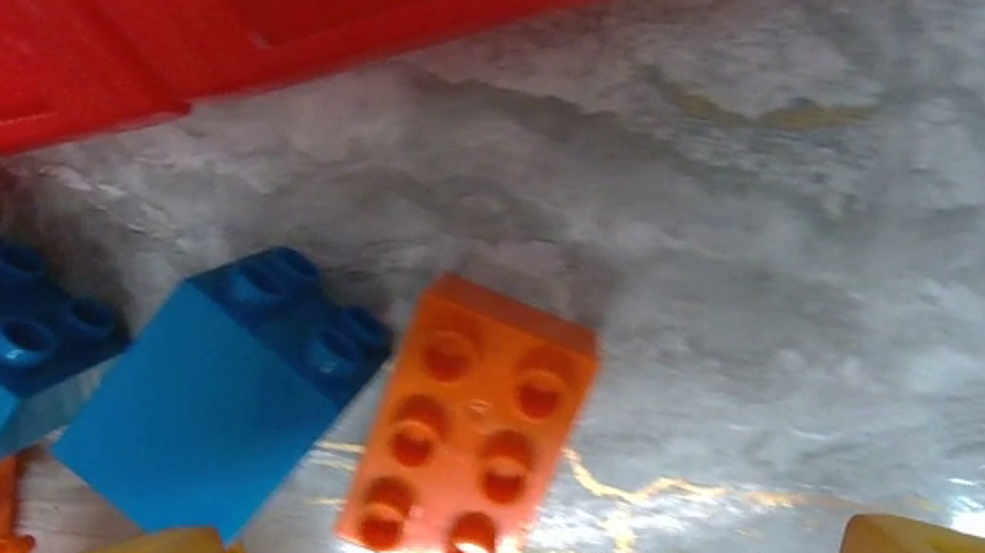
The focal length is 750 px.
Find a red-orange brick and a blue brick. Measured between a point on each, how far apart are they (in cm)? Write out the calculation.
Red-orange brick: pixel (466, 439), depth ~ 12.4 cm
Blue brick: pixel (221, 401), depth ~ 11.4 cm
Difference across the image ~ 3.8 cm
Depth difference = 12.4 - 11.4 = 1.0 cm
Total distance = sqrt(difference across the image**2 + depth difference**2) = sqrt(3.8**2 + 1.0**2) = 3.9 cm
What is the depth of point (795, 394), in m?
0.14
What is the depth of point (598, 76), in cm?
13.1
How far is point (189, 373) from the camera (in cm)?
11.3
